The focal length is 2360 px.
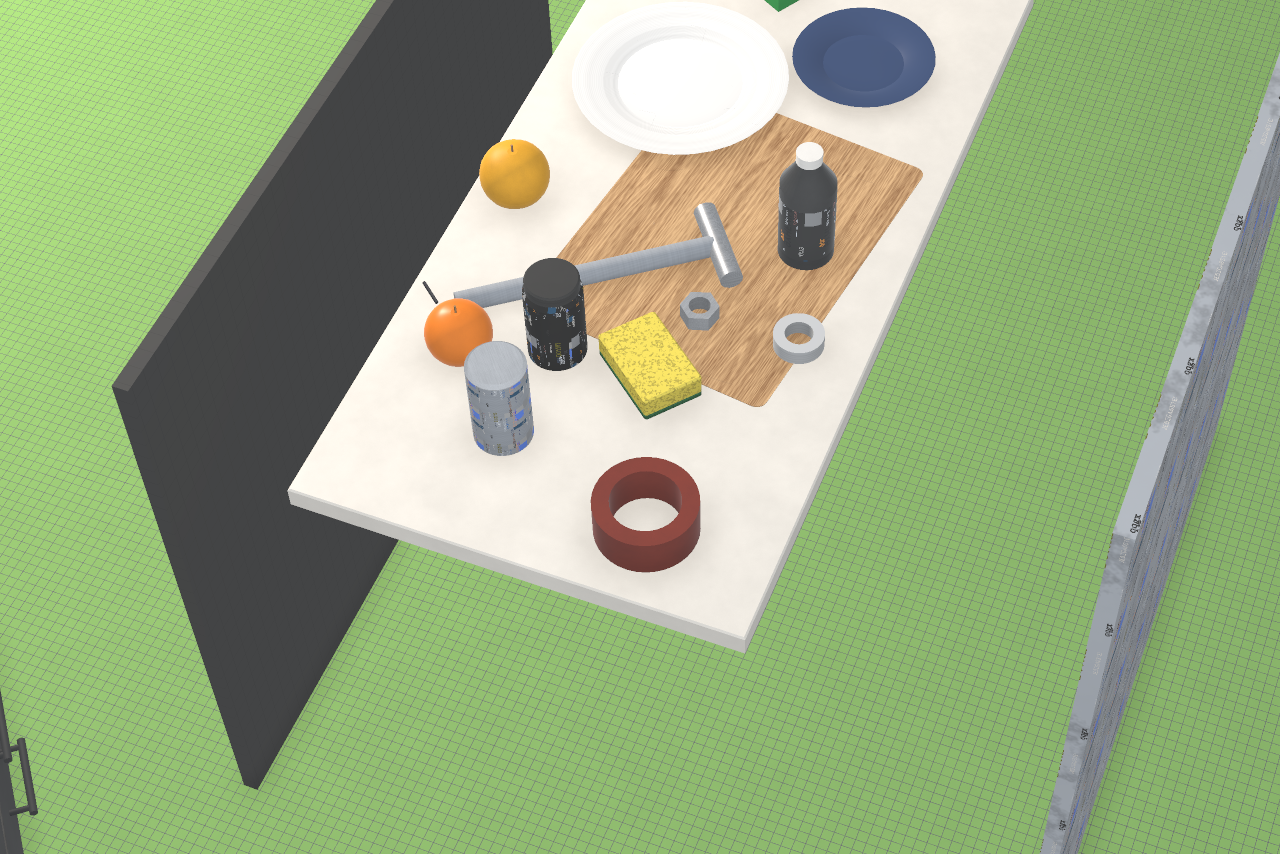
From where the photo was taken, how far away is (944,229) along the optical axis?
372.3 centimetres

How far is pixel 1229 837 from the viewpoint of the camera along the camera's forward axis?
306.6cm

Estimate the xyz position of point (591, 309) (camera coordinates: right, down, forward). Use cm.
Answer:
(-5.5, -13.2, 265.7)

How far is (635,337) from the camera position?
2.59m

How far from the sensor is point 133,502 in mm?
3445

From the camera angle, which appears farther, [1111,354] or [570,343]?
[1111,354]

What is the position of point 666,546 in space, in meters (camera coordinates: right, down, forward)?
(0.027, 0.122, 2.409)

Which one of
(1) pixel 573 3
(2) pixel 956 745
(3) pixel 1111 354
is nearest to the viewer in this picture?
(2) pixel 956 745

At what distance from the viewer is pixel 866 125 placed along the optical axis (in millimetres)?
2820

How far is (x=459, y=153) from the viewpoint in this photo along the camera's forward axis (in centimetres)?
317.4

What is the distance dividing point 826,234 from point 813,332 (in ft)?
0.40

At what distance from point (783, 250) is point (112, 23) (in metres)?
1.82

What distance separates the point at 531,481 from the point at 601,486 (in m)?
0.10

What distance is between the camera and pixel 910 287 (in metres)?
3.65

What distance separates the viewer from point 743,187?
2764mm

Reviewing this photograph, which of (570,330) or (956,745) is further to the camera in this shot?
(956,745)

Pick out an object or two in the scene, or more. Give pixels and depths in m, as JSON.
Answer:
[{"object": "can", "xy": [499, 398], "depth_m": 2.452}, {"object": "nut", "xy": [699, 303], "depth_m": 2.645}]

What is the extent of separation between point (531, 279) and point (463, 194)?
738mm
